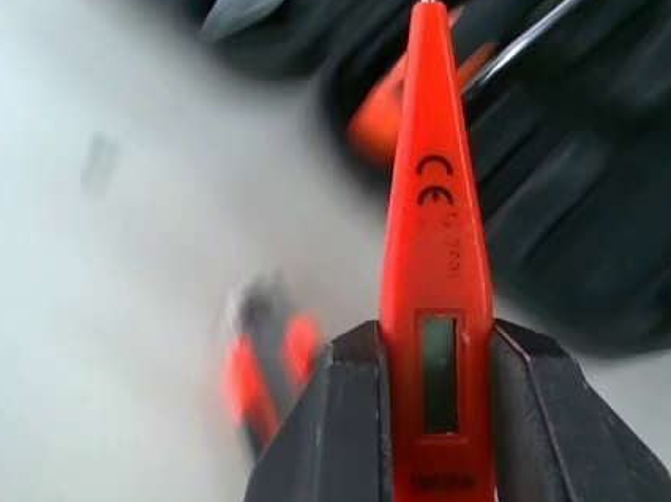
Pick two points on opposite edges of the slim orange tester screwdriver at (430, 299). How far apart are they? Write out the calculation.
Actual size ≈ 1.6 cm
Edges: (379, 300), (489, 298)
Apparent size = √((489 - 379)² + (300 - 298)²) = 110 px
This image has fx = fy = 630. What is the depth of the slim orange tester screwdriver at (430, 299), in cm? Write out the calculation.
Depth = focal length × actual size / apparent size = 630 × 1.6 / 110 = 9.2 cm
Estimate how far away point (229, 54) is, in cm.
21.3
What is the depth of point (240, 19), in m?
0.213
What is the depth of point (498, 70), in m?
0.212
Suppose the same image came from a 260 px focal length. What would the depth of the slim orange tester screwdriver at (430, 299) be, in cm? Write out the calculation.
Depth = focal length × actual size / apparent size = 260 × 1.6 / 110 = 3.8 cm
